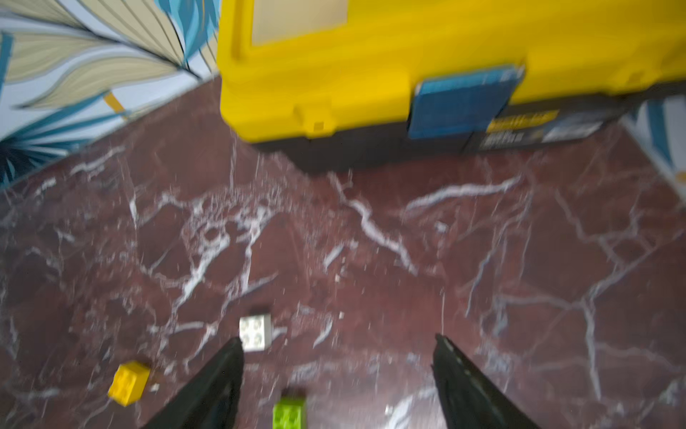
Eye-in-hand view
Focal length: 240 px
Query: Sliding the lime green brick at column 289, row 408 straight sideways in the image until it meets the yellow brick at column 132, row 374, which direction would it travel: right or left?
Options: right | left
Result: left
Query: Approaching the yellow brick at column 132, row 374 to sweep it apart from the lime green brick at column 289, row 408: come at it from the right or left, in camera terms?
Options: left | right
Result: right
